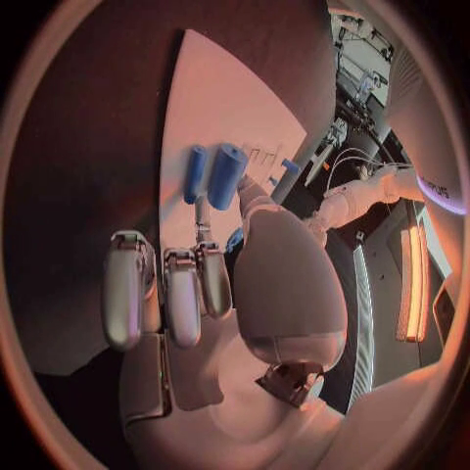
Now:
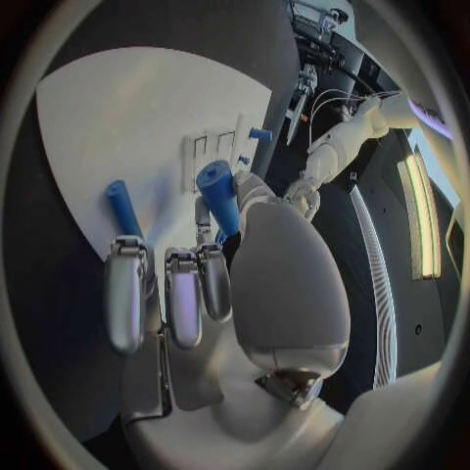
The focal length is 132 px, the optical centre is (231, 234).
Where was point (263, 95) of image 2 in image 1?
[299, 133]
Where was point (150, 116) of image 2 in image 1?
[234, 115]
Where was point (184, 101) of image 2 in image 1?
[254, 117]
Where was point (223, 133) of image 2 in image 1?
[270, 153]
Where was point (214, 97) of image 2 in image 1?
[271, 123]
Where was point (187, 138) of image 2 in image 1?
[246, 144]
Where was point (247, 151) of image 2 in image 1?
[276, 174]
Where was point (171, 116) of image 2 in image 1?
[244, 123]
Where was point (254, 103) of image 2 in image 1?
[292, 138]
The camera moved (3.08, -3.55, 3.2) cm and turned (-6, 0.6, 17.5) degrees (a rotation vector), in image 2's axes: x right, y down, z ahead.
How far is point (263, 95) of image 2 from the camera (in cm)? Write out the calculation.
Same point in image 1: (299, 133)
Lens distortion: too large to triangulate
Depth by eye ≈ 21.1 cm
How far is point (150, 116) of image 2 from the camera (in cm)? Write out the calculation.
Same point in image 1: (234, 115)
Lens distortion: too large to triangulate
Depth by eye ≈ 7.1 cm
